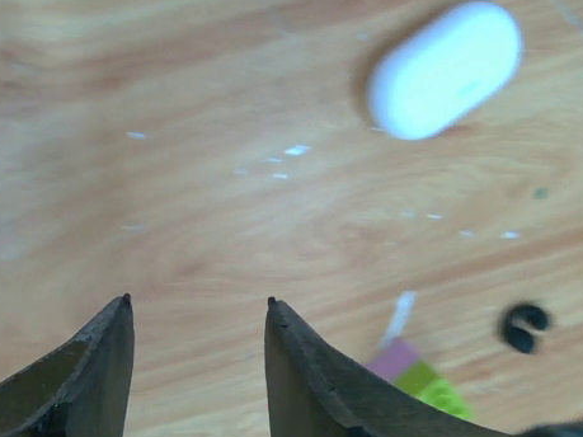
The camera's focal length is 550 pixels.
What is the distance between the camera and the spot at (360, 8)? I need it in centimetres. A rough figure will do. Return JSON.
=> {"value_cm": 24}
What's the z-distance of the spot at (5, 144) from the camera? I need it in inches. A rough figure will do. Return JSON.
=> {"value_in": 8}
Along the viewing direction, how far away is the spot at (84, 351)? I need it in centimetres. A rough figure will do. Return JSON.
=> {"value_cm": 10}
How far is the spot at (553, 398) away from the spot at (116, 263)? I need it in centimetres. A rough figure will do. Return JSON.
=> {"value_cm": 27}
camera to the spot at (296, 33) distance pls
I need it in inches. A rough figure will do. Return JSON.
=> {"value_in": 9}
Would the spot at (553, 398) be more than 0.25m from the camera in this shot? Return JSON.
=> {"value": true}
